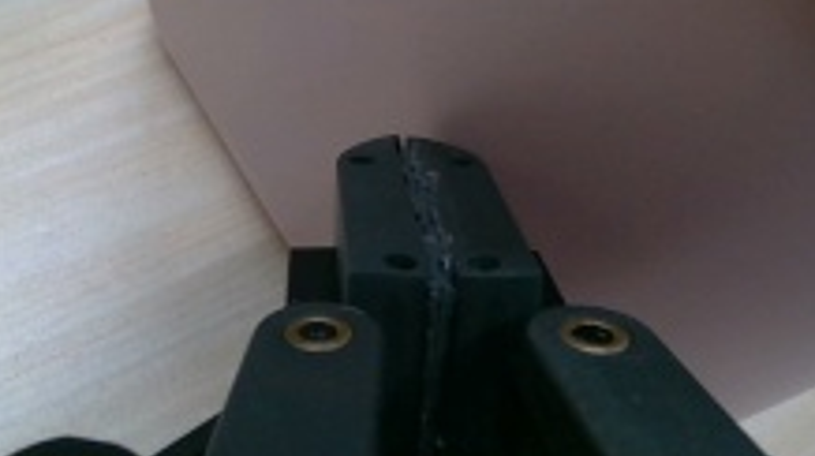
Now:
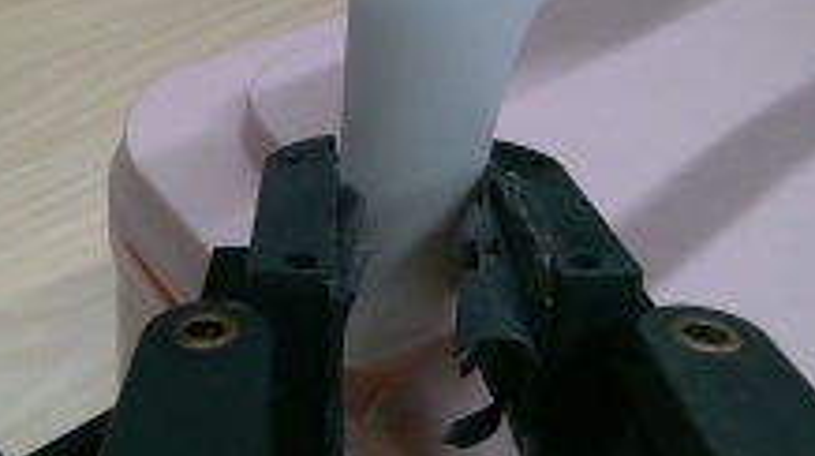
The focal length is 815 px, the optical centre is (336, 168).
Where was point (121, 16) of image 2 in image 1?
out of view
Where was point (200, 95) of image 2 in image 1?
out of view
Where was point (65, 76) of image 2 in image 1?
out of view
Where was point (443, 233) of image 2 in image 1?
moved
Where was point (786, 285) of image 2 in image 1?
out of view
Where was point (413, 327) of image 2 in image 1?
out of view
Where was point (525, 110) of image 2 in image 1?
out of view
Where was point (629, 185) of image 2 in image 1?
out of view
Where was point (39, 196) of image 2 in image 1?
out of view
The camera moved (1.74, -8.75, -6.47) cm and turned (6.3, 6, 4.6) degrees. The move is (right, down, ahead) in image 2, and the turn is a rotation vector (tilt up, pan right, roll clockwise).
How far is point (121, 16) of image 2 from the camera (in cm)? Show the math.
Match in image 1: out of view, so can't triangulate
Depth by eye ≈ 39.6 cm
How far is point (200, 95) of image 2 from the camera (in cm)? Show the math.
Match in image 1: out of view, so can't triangulate
Depth by eye ≈ 17.7 cm
